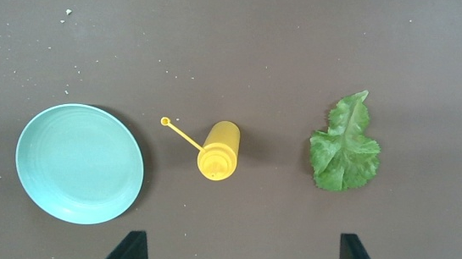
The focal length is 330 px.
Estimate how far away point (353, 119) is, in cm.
51.3
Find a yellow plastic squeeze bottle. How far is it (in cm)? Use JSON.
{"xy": [218, 154], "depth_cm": 38.1}
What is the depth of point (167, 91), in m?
0.516
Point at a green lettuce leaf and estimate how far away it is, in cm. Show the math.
Position in the image: (344, 158)
Edges: (335, 108), (352, 187)
Size in pixels = √((352 - 335)² + (187 - 108)²) = 81 px
Actual size ≈ 13.6 cm
Distance = focal length · actual size / size in pixels = 330 · 13.6 / 81 = 55.4 cm
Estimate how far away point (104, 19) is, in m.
0.495
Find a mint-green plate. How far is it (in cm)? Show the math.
Position in the image: (78, 158)
Edges: (16, 164), (142, 164)
Size in pixels = 142 - 16 = 126 px
Actual size ≈ 19.8 cm
Distance = focal length · actual size / size in pixels = 330 · 19.8 / 126 = 51.9 cm
